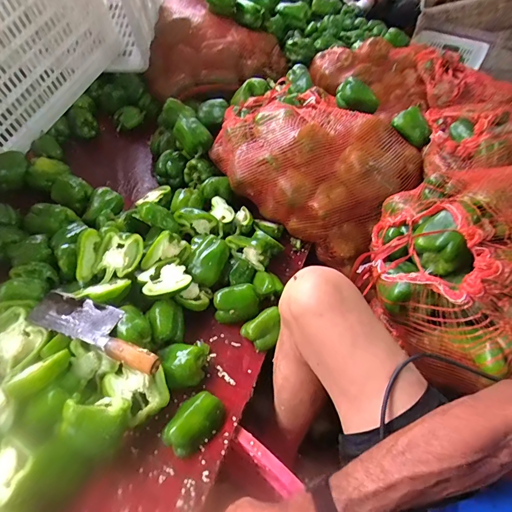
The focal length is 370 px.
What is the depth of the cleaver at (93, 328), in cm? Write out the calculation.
Opposite edges: (33, 308), (159, 365)
Physical size ≈ 20.3 cm
Size in the image = √((159 − 33)² + (365 − 308)²) = 138 px
Distance = focal length × physical size ÷ size in the image = 370 × 20.3 ÷ 138 = 54.4 cm
